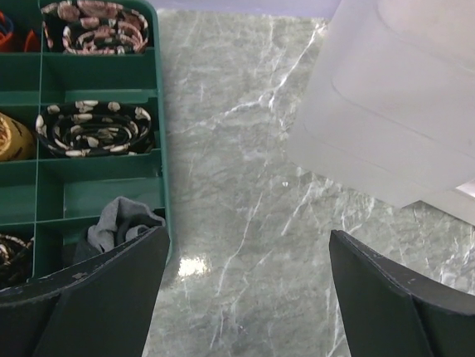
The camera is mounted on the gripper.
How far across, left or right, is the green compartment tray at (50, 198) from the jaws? Something like 20.6cm to the left.
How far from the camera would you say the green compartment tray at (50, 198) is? I'd say 32.2cm.
